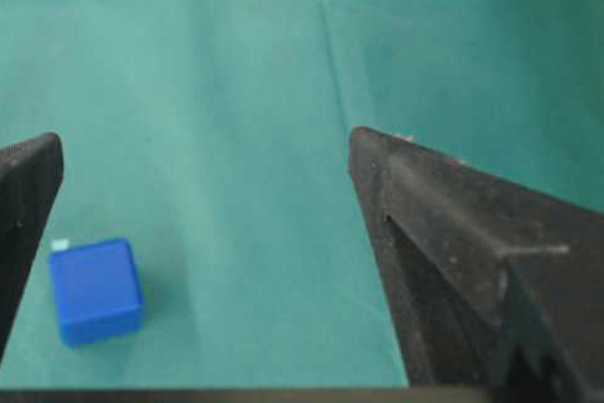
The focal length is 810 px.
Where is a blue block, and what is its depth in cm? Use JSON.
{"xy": [96, 278], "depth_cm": 37.4}
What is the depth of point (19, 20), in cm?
50.3
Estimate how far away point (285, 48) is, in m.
0.515
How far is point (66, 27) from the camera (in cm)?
50.5
